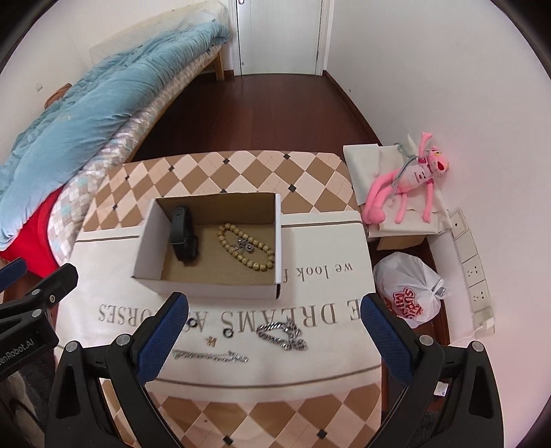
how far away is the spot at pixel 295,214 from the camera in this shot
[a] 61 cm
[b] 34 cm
b
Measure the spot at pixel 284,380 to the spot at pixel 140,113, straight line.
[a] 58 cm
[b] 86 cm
b
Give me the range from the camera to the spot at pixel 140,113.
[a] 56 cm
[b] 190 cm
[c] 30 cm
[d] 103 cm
a
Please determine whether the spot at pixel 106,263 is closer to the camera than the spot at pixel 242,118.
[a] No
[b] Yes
b
